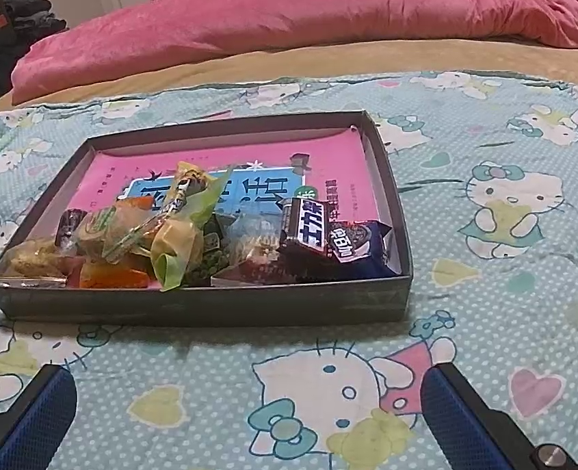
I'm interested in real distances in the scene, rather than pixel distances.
How far is point (x=491, y=213) to point (x=84, y=424)? Roughly is fine. 13in
What's the camera's distance to point (x=271, y=307)? Roughly is fine. 10in
Work out whether point (x=490, y=95) or point (x=381, y=454) is the more distant one. Point (x=490, y=95)
Please give distance of point (x=379, y=459) from point (x=490, y=95). Roughly is fine. 18in
